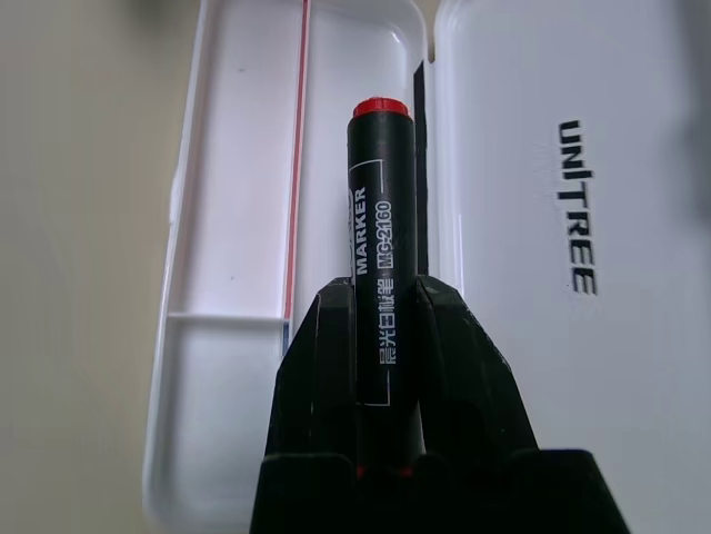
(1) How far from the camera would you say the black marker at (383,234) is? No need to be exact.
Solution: 10 cm.
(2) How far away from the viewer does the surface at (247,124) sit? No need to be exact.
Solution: 15 cm.
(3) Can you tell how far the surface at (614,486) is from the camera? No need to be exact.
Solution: 10 cm.
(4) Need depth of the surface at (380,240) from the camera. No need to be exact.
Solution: 10 cm.
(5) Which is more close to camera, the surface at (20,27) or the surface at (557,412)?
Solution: The surface at (557,412).
